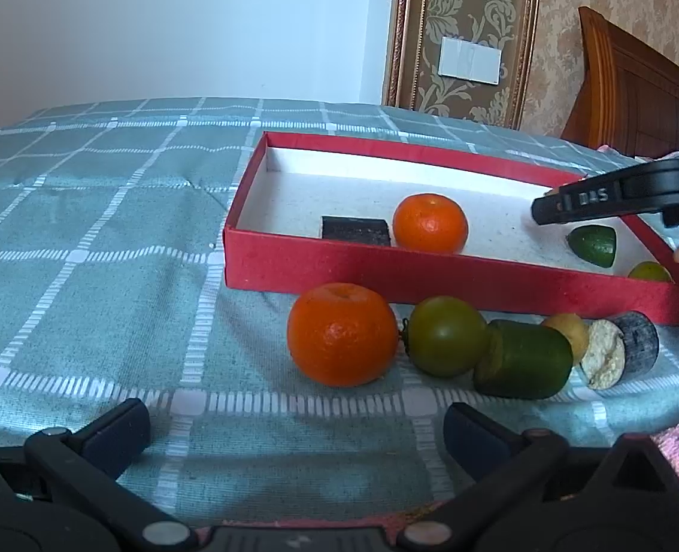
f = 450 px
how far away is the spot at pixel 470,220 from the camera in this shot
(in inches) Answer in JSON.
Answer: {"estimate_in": 13.2}
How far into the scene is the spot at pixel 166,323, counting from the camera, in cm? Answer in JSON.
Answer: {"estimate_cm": 19.5}
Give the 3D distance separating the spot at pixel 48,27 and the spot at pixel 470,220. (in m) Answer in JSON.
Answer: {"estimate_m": 0.852}
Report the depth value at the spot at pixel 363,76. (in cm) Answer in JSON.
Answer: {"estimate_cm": 92.6}
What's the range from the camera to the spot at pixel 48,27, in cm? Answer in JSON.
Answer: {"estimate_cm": 63.4}
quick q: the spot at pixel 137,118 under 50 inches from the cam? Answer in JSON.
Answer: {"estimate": true}
